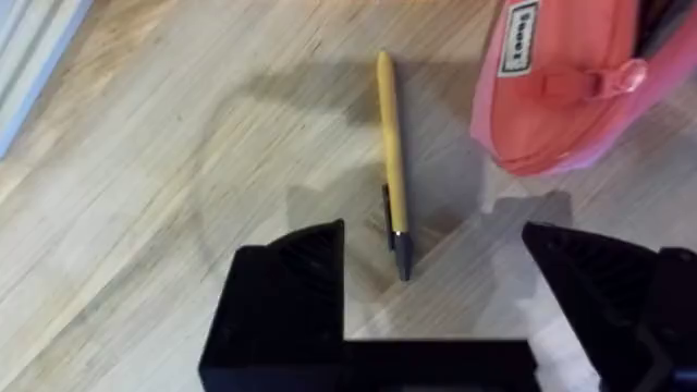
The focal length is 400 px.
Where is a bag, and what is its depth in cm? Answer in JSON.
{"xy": [566, 88], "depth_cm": 16.9}
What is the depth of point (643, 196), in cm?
25.0
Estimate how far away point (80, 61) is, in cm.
26.2
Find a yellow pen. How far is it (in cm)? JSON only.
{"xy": [389, 163], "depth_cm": 25.0}
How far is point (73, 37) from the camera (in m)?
0.260
